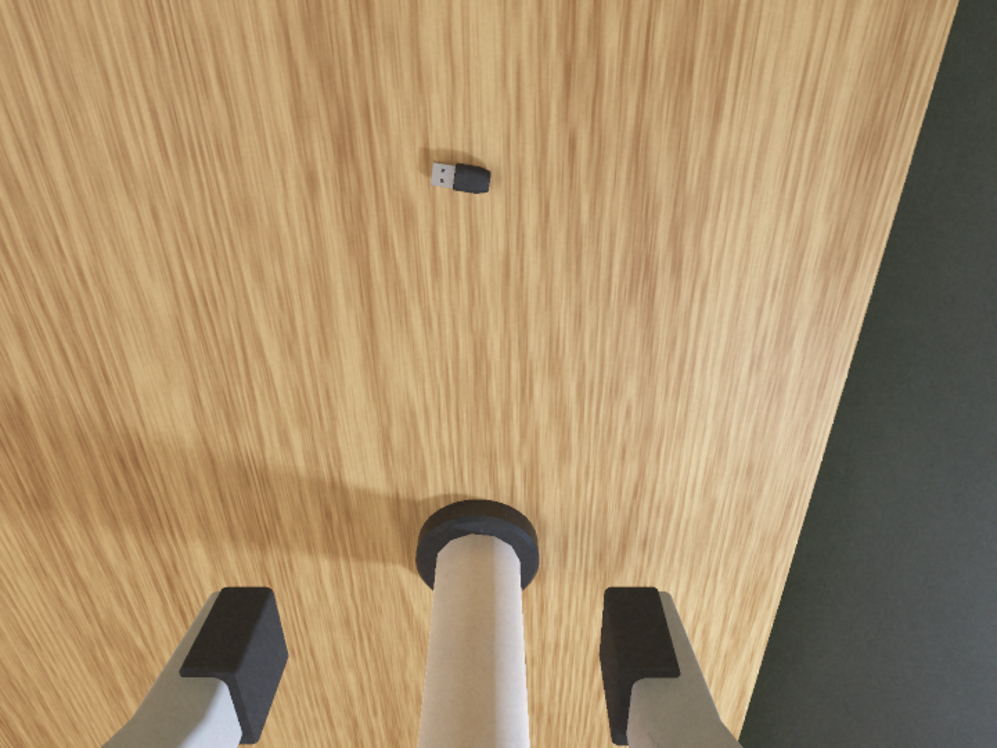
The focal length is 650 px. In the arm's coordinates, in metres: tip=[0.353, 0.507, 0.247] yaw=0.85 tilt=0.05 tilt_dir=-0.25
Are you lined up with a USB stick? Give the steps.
USB stick: pixel (460, 177)
Spot straight below the gripper: (474, 193)
Offset right in the image ≈ -0.006 m
Offset up in the image ≈ 0.011 m
Image right, in the arm's axes = (cos(yaw), sin(yaw)) = (cos(0.85), sin(0.85)) = (0.660, 0.751)
Image up, in the arm's axes = (-sin(yaw), cos(yaw)) = (-0.751, 0.660)
Move = offset right × image right + offset up × image up = -0.006 × (0.660, 0.751) + 0.011 × (-0.751, 0.660) = (-0.012, 0.003) m
Goal = tip + move = (0.353, 0.507) + (-0.012, 0.003) = (0.341, 0.510) m
Length of the move = √((-0.012)² + 0.003²) = 0.012 m
Lined up (within 0.02 m)? 0.012 < 0.02, so yes
